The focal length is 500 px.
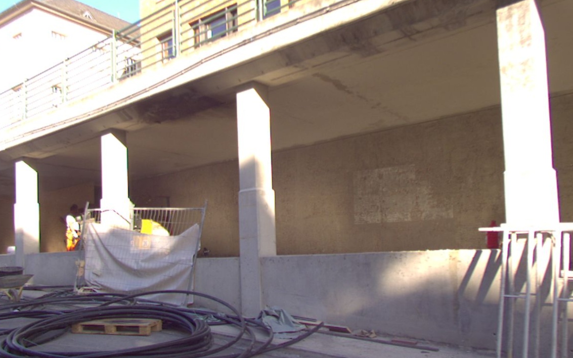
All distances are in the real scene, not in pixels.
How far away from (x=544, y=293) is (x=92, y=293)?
27.7 feet

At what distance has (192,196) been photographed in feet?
52.9

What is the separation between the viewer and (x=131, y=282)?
32.2 feet

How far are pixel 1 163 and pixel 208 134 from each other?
644 centimetres

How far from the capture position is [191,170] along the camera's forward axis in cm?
1619

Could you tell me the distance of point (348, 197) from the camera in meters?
12.5

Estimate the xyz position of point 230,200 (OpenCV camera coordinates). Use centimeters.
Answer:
(-167, 62, 1504)

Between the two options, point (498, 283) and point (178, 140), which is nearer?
point (498, 283)

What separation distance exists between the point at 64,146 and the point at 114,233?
3.13 meters

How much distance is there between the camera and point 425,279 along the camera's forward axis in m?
6.21

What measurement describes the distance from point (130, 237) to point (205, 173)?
5777mm

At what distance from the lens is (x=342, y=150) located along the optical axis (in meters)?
12.8

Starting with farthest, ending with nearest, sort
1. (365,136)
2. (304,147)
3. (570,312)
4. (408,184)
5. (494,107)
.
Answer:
(304,147), (365,136), (408,184), (494,107), (570,312)

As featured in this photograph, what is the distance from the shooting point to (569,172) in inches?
381

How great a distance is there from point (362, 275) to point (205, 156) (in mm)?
8657

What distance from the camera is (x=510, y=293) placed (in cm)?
556

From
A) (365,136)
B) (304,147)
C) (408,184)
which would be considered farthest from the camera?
(304,147)

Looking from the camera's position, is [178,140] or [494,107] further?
[178,140]

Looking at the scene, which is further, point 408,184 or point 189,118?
point 408,184

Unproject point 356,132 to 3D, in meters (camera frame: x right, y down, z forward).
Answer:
(1.69, -1.08, 12.50)

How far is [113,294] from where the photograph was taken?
10.2m

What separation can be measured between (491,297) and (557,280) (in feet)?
2.29

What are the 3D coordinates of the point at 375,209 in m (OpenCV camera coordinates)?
(2.11, 0.72, 12.12)
